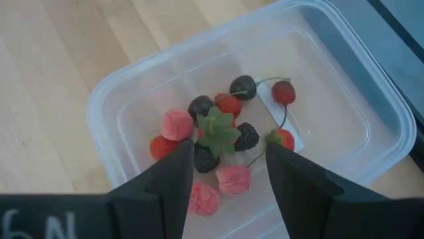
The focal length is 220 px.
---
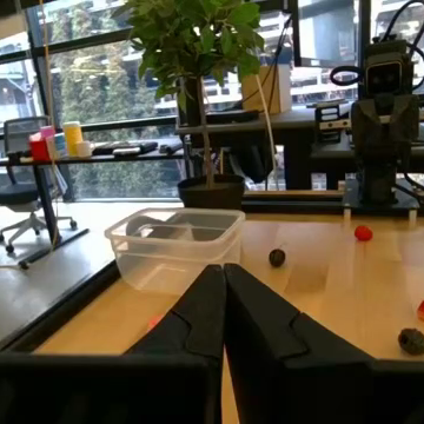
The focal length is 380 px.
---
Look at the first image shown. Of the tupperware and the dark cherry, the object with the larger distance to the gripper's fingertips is the tupperware.
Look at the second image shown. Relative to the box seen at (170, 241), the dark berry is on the right in the image.
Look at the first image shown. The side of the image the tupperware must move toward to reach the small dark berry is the left.
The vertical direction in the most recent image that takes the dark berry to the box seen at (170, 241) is up.
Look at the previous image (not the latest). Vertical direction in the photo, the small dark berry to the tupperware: up.
